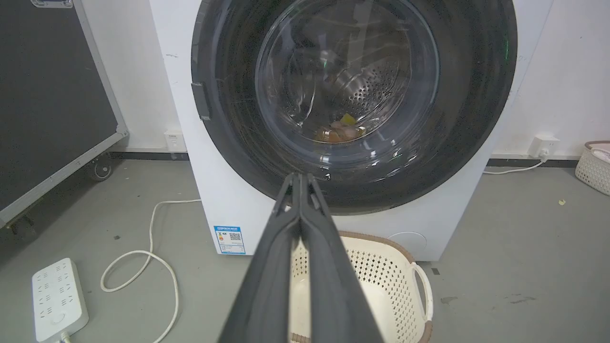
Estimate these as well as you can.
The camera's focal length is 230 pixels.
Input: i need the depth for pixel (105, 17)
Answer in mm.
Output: approx. 839 millimetres
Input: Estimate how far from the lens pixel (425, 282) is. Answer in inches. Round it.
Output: approx. 17 inches
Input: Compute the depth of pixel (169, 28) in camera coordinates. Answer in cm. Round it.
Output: approx. 36 centimetres
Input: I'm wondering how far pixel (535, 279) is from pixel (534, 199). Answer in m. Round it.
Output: approx. 0.42 metres
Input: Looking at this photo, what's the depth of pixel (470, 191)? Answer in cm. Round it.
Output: approx. 50 centimetres
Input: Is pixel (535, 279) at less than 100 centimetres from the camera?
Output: yes
